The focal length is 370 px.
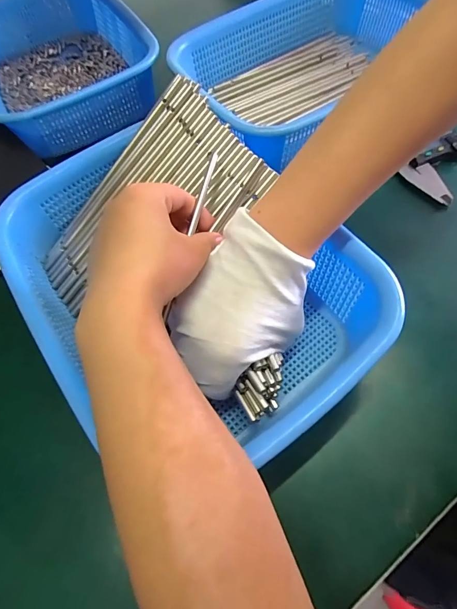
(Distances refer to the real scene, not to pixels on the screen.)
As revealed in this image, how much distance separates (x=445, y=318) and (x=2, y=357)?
0.393 metres

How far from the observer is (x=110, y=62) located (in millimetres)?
487

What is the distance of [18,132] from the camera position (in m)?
0.373

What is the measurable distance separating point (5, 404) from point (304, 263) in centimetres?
28.9

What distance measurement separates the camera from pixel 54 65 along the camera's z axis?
0.490 metres

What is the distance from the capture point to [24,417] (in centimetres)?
32.8

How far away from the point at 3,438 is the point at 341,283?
0.307 meters

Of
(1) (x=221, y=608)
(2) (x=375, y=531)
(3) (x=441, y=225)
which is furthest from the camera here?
(3) (x=441, y=225)

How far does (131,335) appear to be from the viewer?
7.02 inches

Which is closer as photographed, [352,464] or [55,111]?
[352,464]

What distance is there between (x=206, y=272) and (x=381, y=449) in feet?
0.574

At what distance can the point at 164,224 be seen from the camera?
0.223m

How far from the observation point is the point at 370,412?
0.280 m

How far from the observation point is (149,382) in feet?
0.557

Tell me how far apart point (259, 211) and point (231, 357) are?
0.304 feet

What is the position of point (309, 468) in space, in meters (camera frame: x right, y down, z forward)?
(0.056, 0.114, 0.264)

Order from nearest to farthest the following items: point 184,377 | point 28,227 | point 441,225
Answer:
point 184,377 → point 28,227 → point 441,225

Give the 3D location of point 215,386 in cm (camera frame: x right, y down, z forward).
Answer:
(-0.8, 5.3, 24.4)

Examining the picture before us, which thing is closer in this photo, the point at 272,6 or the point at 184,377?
the point at 184,377

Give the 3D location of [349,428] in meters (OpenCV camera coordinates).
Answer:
(0.088, 0.090, 0.276)

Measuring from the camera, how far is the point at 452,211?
13.58 inches

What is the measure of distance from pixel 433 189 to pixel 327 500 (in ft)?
0.939

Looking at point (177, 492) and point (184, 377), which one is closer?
point (177, 492)
